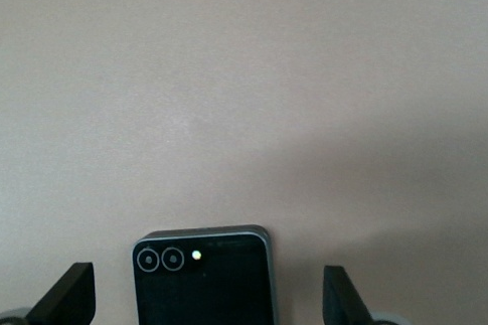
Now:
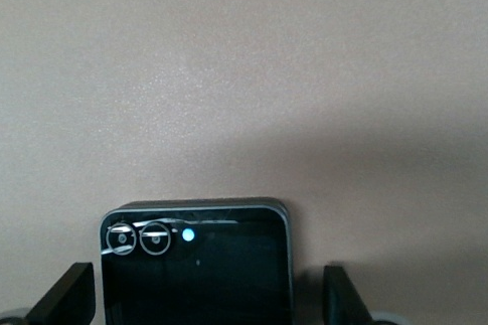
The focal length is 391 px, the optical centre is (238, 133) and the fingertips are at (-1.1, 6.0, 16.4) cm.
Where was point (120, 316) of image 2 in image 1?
out of view
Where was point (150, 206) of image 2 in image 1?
[168, 235]
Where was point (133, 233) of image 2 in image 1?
[156, 256]
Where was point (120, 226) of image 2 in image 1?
[147, 251]
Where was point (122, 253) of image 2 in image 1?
[149, 270]
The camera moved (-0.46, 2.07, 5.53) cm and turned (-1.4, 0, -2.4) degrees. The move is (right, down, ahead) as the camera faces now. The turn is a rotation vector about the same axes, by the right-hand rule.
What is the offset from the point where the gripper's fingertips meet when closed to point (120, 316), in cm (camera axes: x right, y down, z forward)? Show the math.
Same point in image 1: out of view, so can't triangulate
Depth ≈ 14.6 cm
Right of the camera = (x − centre x) × depth ÷ focal length = (120 − 238) × 14.6 ÷ 391 = -4.4 cm
Down from the camera = (y − centre y) × depth ÷ focal length = (316 − 133) × 14.6 ÷ 391 = 6.8 cm
Offset = (right, down, depth) − fingertips = (-4.4, 6.8, 14.6) − (-1.1, 6.0, 16.4) = (-3.3, 0.8, -1.8) cm
Between the fingers? maybe
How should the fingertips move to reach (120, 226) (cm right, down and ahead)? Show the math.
Same point in image 1: (147, 251)
Lens distortion: small
Corrected for the turn = (147, 251) rotated by (1.4, 0, 2.4) degrees = (143, 237)
Shift in x = 143 − 120 = 23 px
Pixels from centre = 143 − 238 = -95 px
Depth = (focal length × move right − pixels from centre × move ahead) ÷ shift = (391 × (-0.46) − (-95) × 5.53) ÷ 23 = (-179.86 − (-525.35)) ÷ 23 = 345.49 ÷ 23 = 15.0 cm
Right of the camera = (x − centre x) × depth ÷ focal length = (120 − 238) × 15.0 ÷ 391 = -4.5 cm
Down from the camera = (y − centre y) × depth ÷ focal length = (226 − 133) × 15.0 ÷ 391 = 3.6 cm
Offset = (right, down, depth) − fingertips = (-4.5, 3.6, 15.0) − (-1.1, 6.0, 16.4) = (-3.4, -2.4, -1.4) cm
Between the fingers? no
